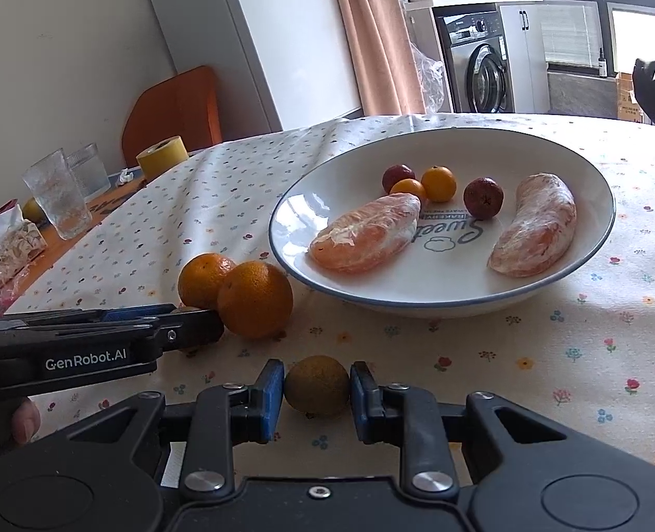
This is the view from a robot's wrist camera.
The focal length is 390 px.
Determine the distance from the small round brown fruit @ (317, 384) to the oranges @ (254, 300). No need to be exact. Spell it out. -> Eight centimetres
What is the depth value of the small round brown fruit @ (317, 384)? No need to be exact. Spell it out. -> Thirteen centimetres
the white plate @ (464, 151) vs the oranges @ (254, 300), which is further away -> The white plate
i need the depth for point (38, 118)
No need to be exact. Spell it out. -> Ninety-eight centimetres
